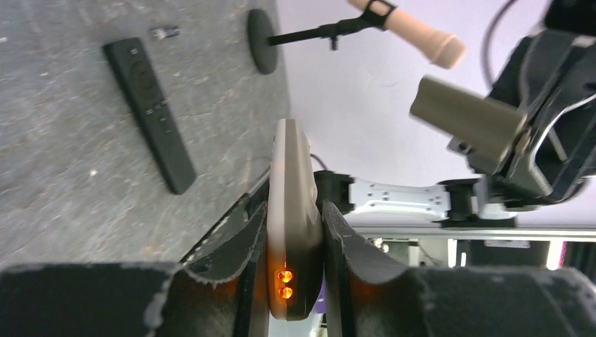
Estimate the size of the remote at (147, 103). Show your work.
Real size ≈ 15.0 cm
Edges: (120, 40), (185, 190)
Size in the image = √((185 - 120)² + (190 - 40)²) = 163 px
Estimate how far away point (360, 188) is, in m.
0.524
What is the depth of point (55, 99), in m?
0.205
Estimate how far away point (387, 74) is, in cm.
73.8
